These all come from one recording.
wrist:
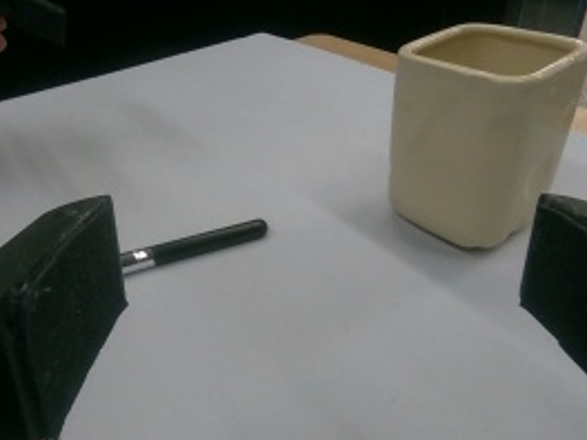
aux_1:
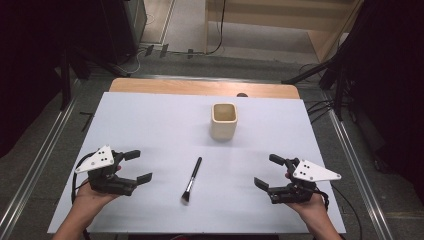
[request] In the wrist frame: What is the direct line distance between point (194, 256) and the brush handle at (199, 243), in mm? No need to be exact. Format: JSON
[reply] {"value_mm": 9}
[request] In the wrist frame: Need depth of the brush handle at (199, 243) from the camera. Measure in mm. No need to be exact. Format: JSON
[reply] {"value_mm": 300}
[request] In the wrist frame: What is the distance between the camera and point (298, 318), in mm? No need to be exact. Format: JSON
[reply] {"value_mm": 256}
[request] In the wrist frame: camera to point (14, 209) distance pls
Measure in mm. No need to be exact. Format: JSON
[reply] {"value_mm": 356}
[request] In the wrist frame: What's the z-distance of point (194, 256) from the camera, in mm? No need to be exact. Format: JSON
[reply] {"value_mm": 302}
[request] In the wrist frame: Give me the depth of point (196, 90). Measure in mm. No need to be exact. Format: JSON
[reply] {"value_mm": 529}
